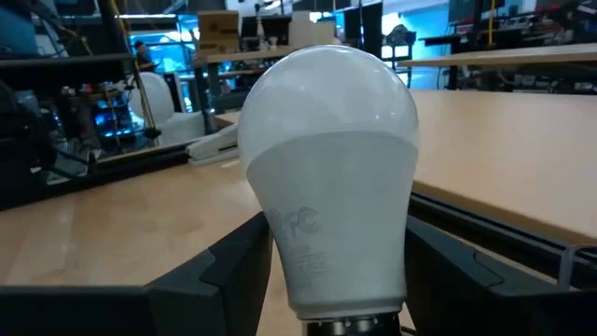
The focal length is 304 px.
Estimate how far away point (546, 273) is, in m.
0.208
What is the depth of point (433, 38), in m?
2.229
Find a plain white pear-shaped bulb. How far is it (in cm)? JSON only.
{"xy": [327, 168], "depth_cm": 7.6}
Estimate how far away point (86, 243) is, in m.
0.304
